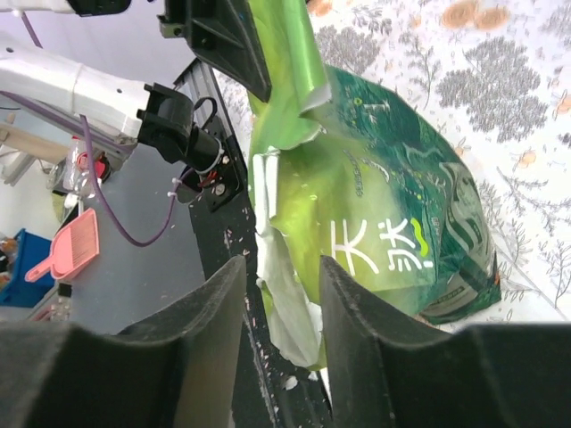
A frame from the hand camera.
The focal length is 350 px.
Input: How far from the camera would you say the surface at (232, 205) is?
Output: Approx. 0.532 metres
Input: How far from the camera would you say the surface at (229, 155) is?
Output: Approx. 0.575 metres
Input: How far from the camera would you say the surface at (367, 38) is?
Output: Approx. 0.487 metres
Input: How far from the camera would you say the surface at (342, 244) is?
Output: Approx. 0.177 metres
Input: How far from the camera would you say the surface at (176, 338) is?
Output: Approx. 0.062 metres
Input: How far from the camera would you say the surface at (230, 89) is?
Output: Approx. 0.657 metres
